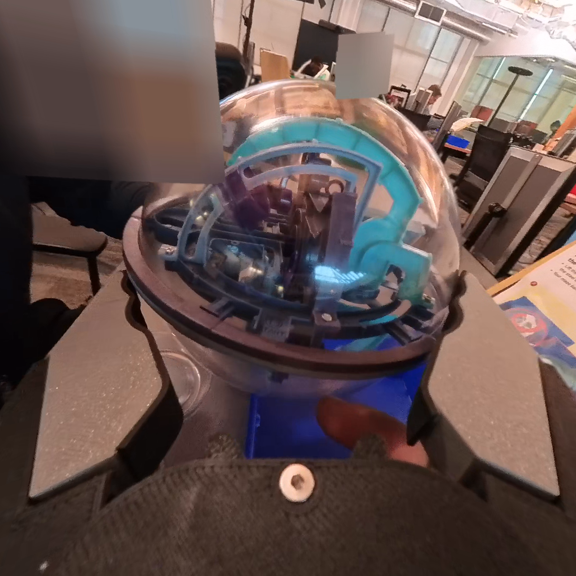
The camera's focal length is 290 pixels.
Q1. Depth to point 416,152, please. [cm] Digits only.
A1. 11.8

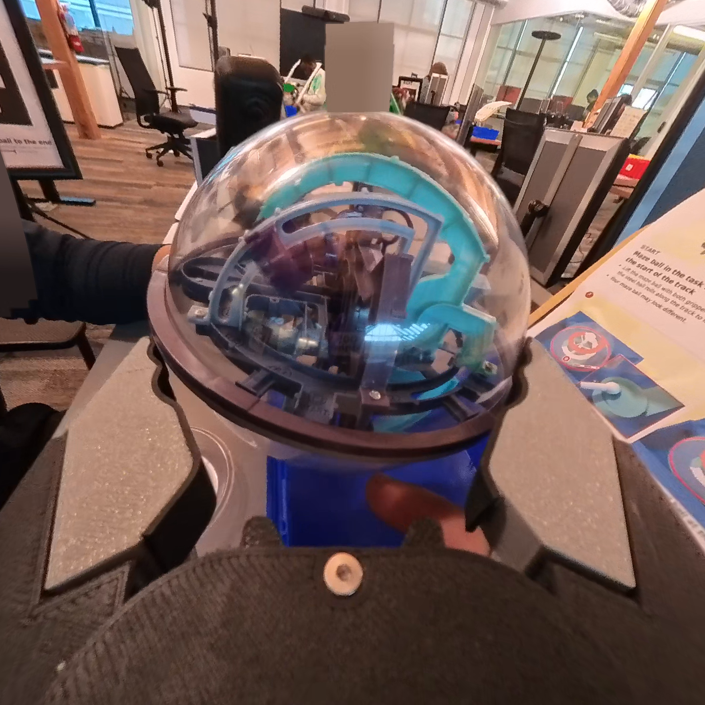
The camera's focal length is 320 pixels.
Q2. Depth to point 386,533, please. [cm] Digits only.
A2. 26.2

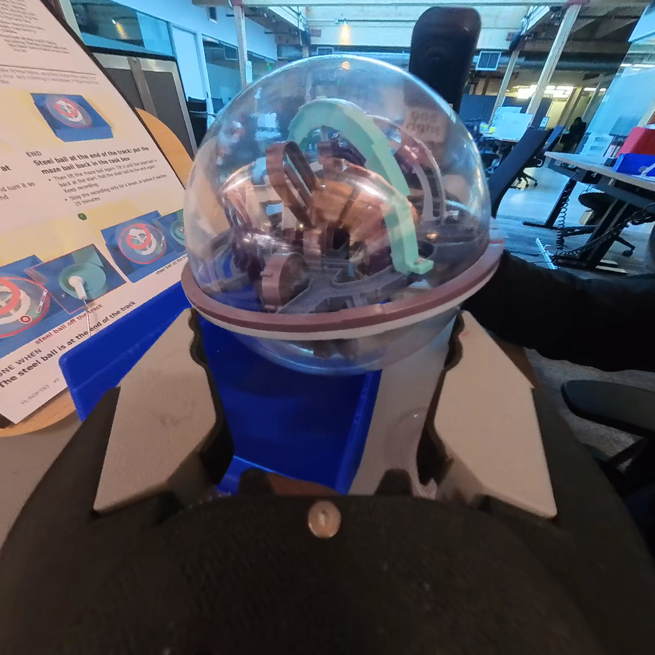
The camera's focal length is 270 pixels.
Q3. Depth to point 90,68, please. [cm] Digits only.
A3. 29.8

